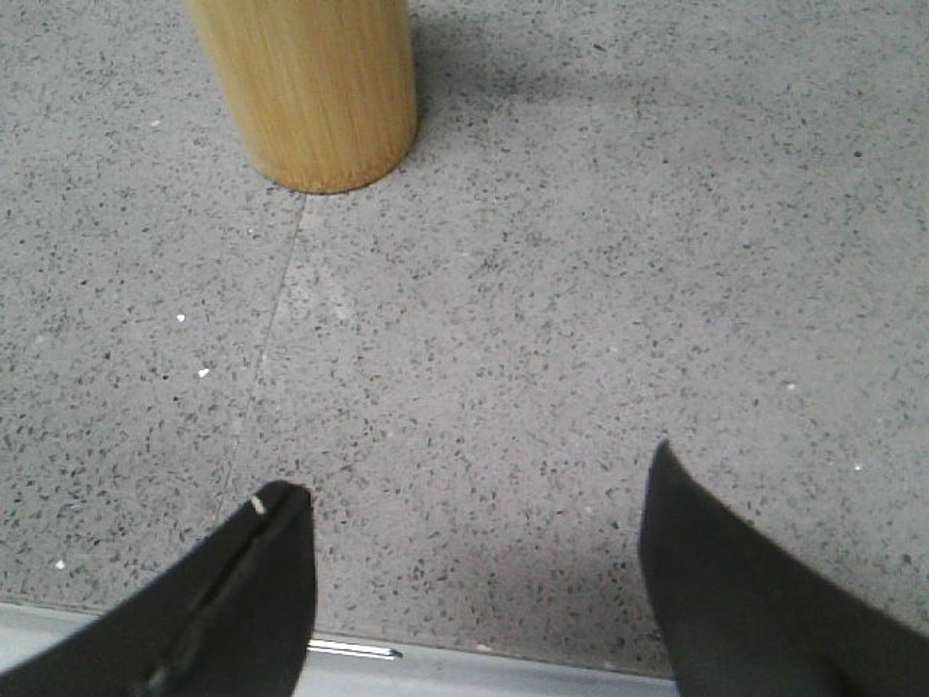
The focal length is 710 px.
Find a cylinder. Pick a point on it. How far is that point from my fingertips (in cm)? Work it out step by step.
Where the fingertips would meet: pixel (478, 527), depth ~ 11.7 cm
Cylinder: pixel (314, 73), depth ~ 26.0 cm
Forward = object depth - fingertip depth = 26.0 - 11.7 = 14.3 cm
Right of the fingertips ~ -5.6 cm
Down from the fingertips ~ -12.5 cm
Total distance = sqrt(forward**2 + right**2 + down**2) = sqrt(14.3**2 + (-5.6)**2 + (-12.5)**2) = 19.8 cm
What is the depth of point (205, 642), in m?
0.07
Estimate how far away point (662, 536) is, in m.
0.10
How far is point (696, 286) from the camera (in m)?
0.29
